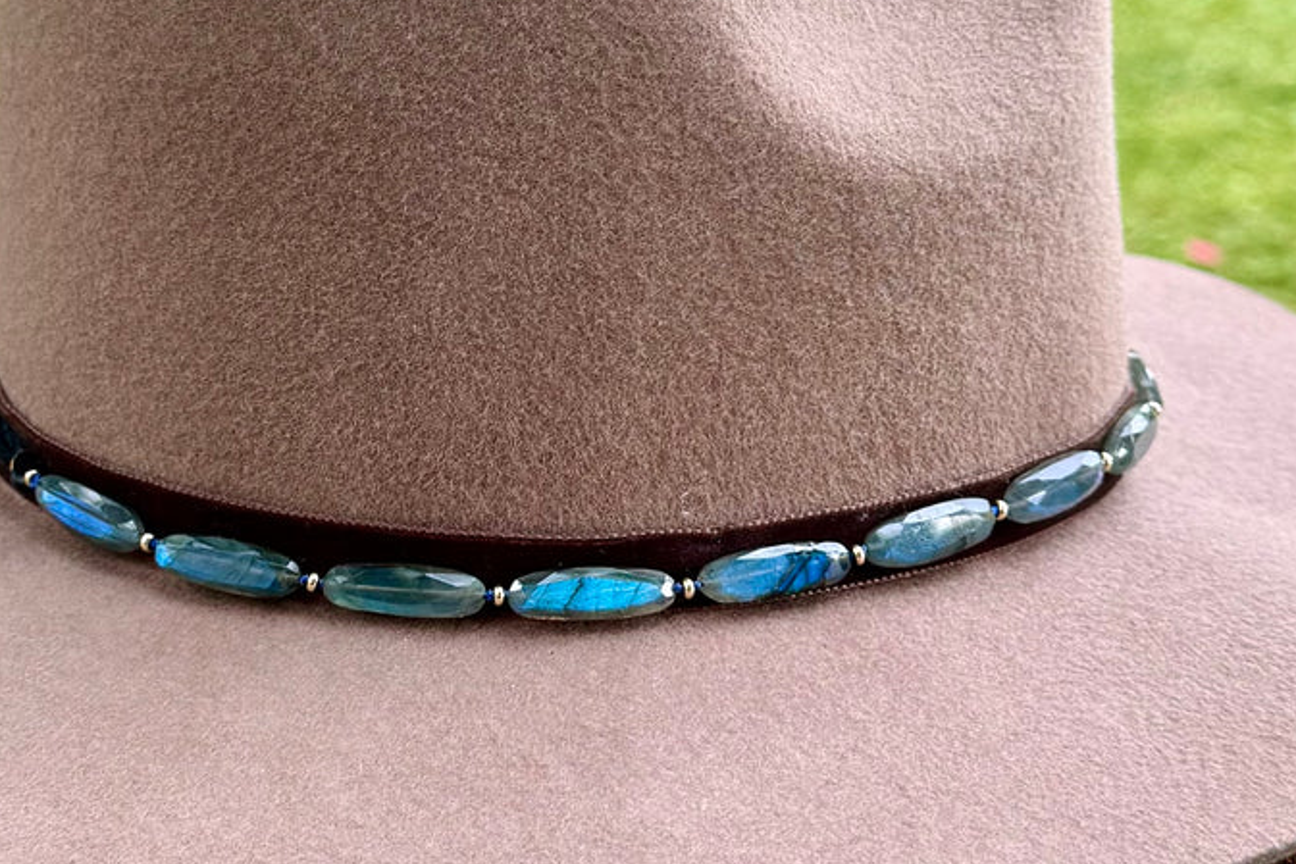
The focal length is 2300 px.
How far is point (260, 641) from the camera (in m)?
0.38
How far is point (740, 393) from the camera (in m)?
0.38
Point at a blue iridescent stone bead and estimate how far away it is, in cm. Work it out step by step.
Pixel: (590, 593)
Endpoints: (505, 599), (676, 589)
Size in pixels = √((676 − 505)² + (599 − 589)²) = 171 px
True size ≈ 2.8 cm
Distance = focal length × true size / size in pixels = 2300 × 2.8 / 171 = 37.7 cm
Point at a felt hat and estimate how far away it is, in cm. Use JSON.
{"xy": [518, 426], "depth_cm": 37.3}
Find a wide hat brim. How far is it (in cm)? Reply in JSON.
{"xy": [507, 737], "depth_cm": 35.7}
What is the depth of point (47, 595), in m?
0.40
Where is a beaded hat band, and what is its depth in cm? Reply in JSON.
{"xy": [262, 543], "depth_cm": 38.8}
